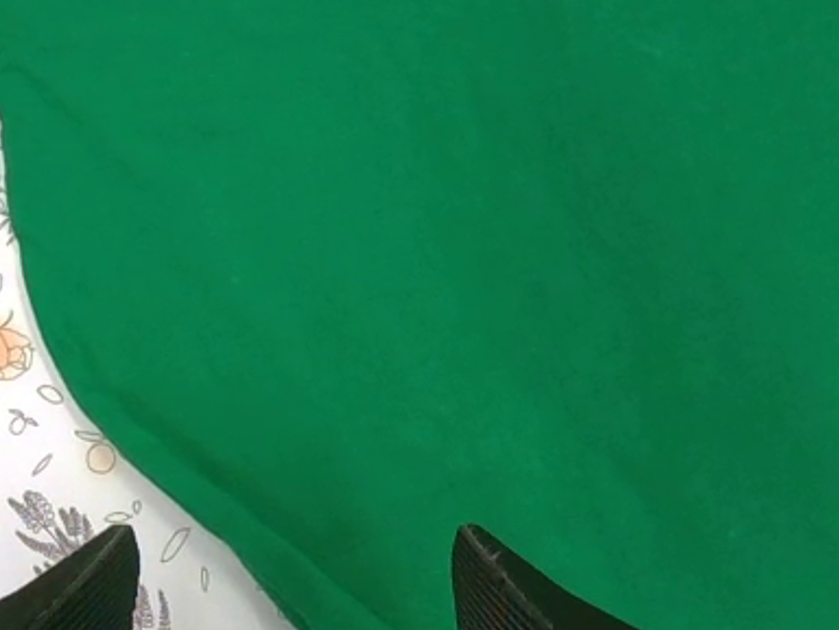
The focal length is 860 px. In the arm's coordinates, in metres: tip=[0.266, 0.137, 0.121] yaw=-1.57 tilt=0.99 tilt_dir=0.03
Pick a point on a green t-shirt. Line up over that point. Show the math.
Green t-shirt: pixel (558, 224)
Going straight down, the gripper lands at: (310, 541)
Gap right in the image ~ 0.074 m
Gap up in the image ~ 0.095 m
Image right, in the arm's axes = (cos(yaw), sin(yaw)) = (cos(-1.57), sin(-1.57)) = (0.001, -1.000)
Image up, in the arm's axes = (-sin(yaw), cos(yaw)) = (1.000, 0.001)
Move = gap right * image right + gap up * image up = 0.074 * (0.001, -1.000) + 0.095 * (1.000, 0.001) = (0.095, -0.074) m
Goal = tip + move = (0.266, 0.137) + (0.095, -0.074) = (0.361, 0.063) m
Distance to move = sqrt(0.095**2 + (-0.074)**2) = 0.120 m
Lined up already (within 0.02 m)? 0.120 >= 0.02, so no
